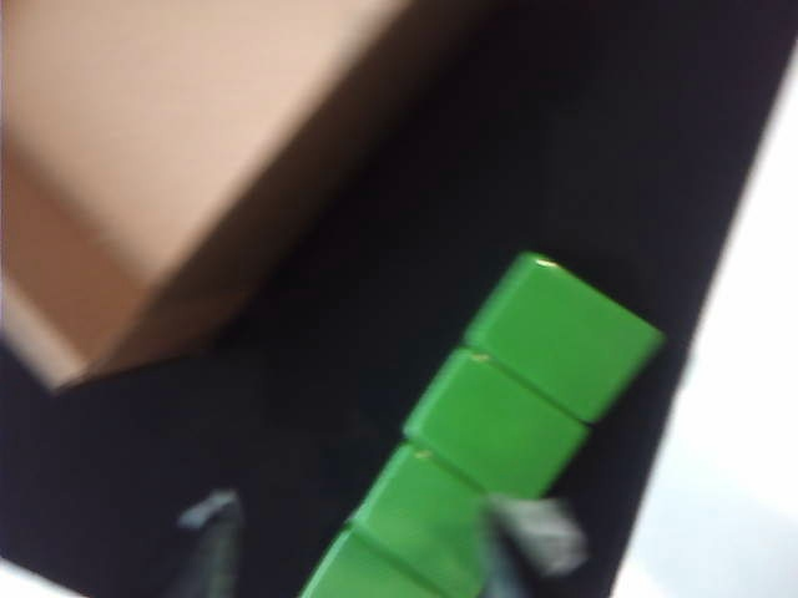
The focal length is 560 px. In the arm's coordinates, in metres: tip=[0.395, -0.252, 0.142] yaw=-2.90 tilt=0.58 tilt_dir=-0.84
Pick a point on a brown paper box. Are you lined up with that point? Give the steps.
Brown paper box: at (181, 133)
Where the gripper would land: (452, 430)
Gap right in the picture ≈ -0.109 m
Gap up in the picture ≈ 0.099 m
Picture right, in the arm's axes = (cos(yaw), sin(yaw)) = (cos(-2.90), sin(-2.90)) = (-0.971, -0.239)
Picture up, in the arm's axes = (-sin(yaw), cos(yaw)) = (0.239, -0.971)
Move = gap right × picture right + gap up × picture up = -0.109 × (-0.971, -0.239) + 0.099 × (0.239, -0.971) = (0.130, -0.070) m
New position = tip + move = (0.395, -0.252) + (0.130, -0.070) = (0.525, -0.322) m
Distance to move = √(0.130² + (-0.070)²) = 0.148 m
Lined up (within 0.02 m)? 0.148 ≥ 0.02, so no
